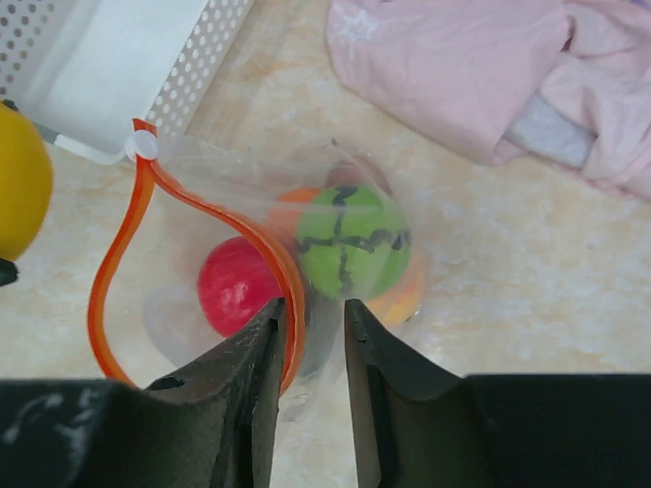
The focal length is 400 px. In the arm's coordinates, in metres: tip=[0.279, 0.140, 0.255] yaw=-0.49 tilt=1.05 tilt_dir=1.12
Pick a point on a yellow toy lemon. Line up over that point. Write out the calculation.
Yellow toy lemon: at (25, 167)
Where the gripper would land: (335, 311)
Gap right in the image ≈ -0.117 m
Gap up in the image ≈ 0.053 m
Image right, in the arm's axes = (cos(yaw), sin(yaw)) = (cos(-0.49), sin(-0.49)) = (0.882, -0.471)
Image up, in the arm's axes = (-sin(yaw), cos(yaw)) = (0.471, 0.882)
Move = gap right · image right + gap up · image up = -0.117 · (0.882, -0.471) + 0.053 · (0.471, 0.882) = (-0.078, 0.102) m
Goal = tip + move = (0.279, 0.140) + (-0.078, 0.102) = (0.201, 0.242) m
Distance to move = √((-0.078)² + 0.102²) = 0.128 m
Lined up already (within 0.02 m)? 0.128 ≥ 0.02, so no
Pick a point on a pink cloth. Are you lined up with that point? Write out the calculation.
Pink cloth: at (453, 66)
Where the gripper would land: (335, 311)
Gap right in the image ≈ 0.106 m
Gap up in the image ≈ 0.213 m
Image right, in the arm's axes = (cos(yaw), sin(yaw)) = (cos(-0.49), sin(-0.49)) = (0.882, -0.471)
Image up, in the arm's axes = (-sin(yaw), cos(yaw)) = (0.471, 0.882)
Move = gap right · image right + gap up · image up = 0.106 · (0.882, -0.471) + 0.213 · (0.471, 0.882) = (0.194, 0.138) m
Goal = tip + move = (0.279, 0.140) + (0.194, 0.138) = (0.473, 0.278) m
Distance to move = √(0.194² + 0.138²) = 0.238 m
Lined up (within 0.02 m)? 0.238 ≥ 0.02, so no
